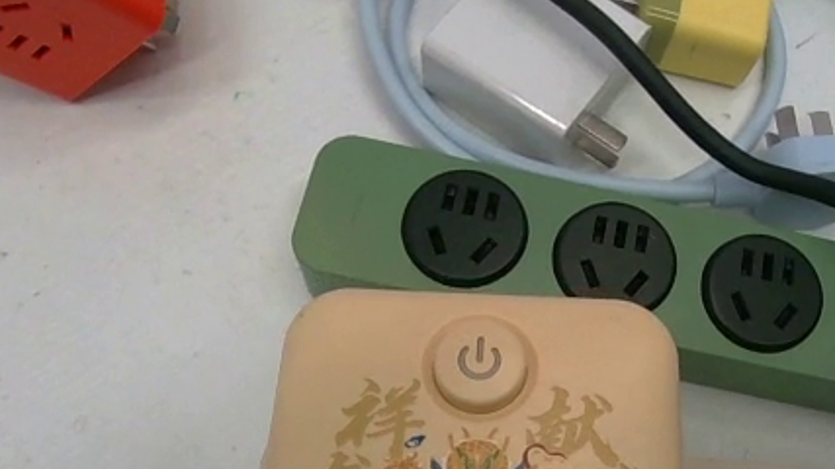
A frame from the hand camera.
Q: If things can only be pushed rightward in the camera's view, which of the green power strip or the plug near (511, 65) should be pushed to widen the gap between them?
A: the green power strip
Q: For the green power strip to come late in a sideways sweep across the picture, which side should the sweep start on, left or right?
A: left
